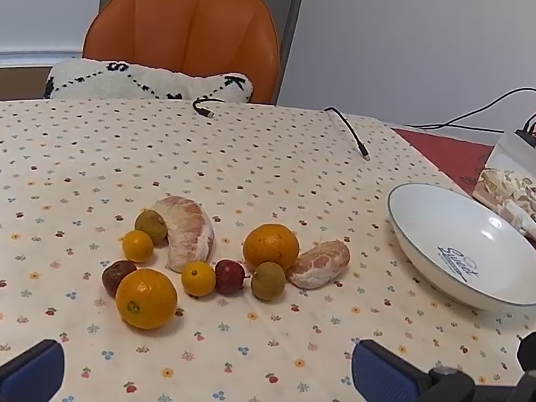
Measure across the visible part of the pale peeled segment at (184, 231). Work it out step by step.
Physical size ≈ 3.8 cm
Endpoints: (168, 236), (212, 224)
Size in pixels = √((212 − 168)² + (236 − 224)²) = 46 px
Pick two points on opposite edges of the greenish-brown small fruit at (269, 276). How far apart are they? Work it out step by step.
Physical size ≈ 2.9 cm
Endpoints: (262, 300), (274, 262)
Size in pixels = √((274 − 262)² + (300 − 262)²) = 40 px
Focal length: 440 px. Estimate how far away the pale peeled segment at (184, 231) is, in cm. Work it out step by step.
Distance = focal length × physical size ÷ size in pixels = 440 × 3.8 ÷ 46 = 36.3 cm
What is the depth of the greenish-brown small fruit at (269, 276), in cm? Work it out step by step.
Distance = focal length × physical size ÷ size in pixels = 440 × 2.9 ÷ 40 = 31.9 cm
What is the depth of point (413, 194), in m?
0.462
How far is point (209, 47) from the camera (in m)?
1.019
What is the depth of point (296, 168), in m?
0.521
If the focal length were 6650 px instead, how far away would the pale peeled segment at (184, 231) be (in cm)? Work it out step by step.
Distance = focal length × physical size ÷ size in pixels = 6650 × 3.8 ÷ 46 = 549.3 cm
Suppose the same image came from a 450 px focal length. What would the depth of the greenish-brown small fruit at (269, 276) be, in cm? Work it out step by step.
Distance = focal length × physical size ÷ size in pixels = 450 × 2.9 ÷ 40 = 32.6 cm
